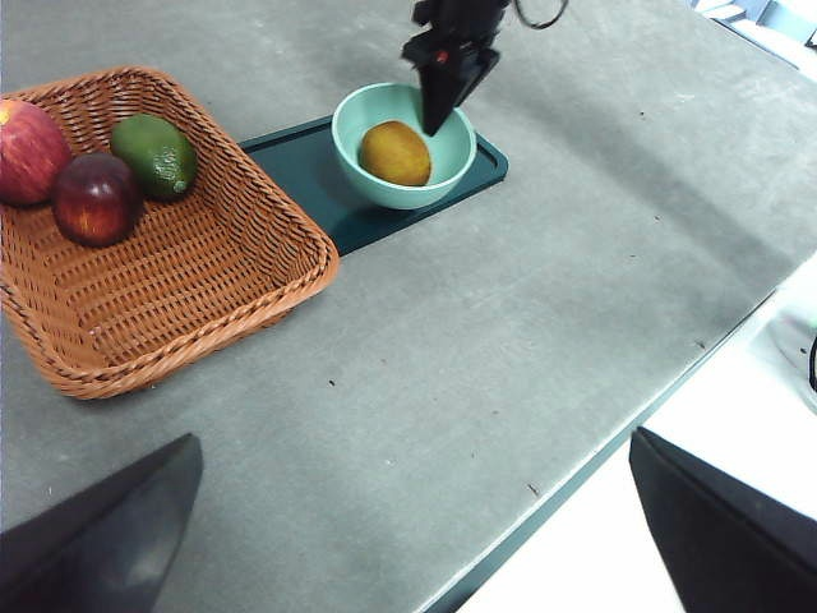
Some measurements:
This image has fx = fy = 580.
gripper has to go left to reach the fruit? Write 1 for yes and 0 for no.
1
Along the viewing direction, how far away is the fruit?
509 mm.
